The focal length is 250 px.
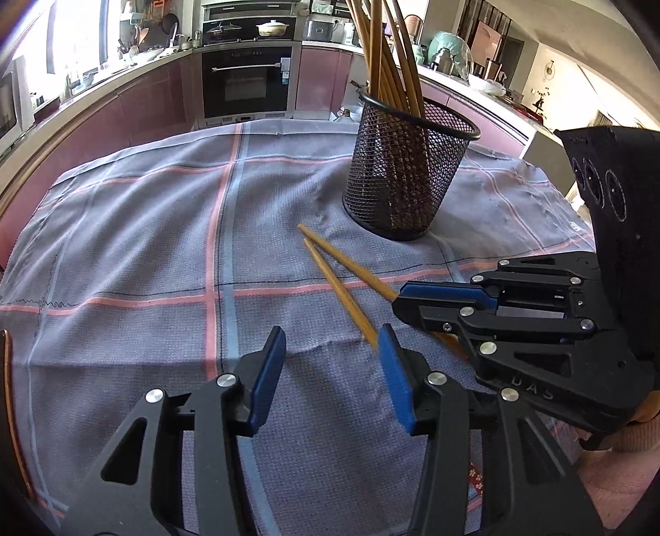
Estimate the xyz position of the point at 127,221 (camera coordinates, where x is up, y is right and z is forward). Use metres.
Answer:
(0.037, -0.170, 0.159)

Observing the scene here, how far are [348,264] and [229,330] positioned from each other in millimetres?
86

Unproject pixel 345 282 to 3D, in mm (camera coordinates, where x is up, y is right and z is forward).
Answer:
(-10, 9, 160)

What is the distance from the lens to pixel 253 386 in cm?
7.6

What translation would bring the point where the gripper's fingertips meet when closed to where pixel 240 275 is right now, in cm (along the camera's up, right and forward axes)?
(2.9, -5.6, 1.9)

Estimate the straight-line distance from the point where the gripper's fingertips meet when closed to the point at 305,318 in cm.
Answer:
1.9

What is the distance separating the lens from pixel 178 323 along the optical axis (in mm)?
123

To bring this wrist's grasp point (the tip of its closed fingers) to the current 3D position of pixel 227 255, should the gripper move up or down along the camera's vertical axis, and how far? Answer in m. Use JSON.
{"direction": "up", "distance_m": 0.042}

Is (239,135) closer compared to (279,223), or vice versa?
(279,223)

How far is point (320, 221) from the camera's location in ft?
0.63

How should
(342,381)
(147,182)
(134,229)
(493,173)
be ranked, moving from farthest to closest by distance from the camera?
(493,173) → (147,182) → (134,229) → (342,381)

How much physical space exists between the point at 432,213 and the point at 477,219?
0.09m

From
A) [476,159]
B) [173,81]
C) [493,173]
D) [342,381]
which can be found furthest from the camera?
[173,81]

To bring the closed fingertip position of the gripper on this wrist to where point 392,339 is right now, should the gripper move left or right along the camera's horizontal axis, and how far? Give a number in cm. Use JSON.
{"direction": "right", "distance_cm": 2.6}

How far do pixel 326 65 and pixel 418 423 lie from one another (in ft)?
8.11

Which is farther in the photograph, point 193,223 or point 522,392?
point 193,223

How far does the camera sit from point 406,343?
0.14 meters

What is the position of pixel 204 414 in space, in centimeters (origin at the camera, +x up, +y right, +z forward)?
(-4.3, -3.7, 5.8)

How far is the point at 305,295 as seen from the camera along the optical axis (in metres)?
0.15

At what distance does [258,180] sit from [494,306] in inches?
7.94

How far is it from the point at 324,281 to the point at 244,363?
0.08 metres

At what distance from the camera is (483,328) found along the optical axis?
0.10m

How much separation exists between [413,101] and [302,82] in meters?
2.28

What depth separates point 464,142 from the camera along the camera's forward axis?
0.13 m

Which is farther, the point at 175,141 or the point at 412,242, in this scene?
the point at 175,141

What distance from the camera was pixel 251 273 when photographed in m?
0.15

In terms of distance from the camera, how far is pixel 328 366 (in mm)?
125
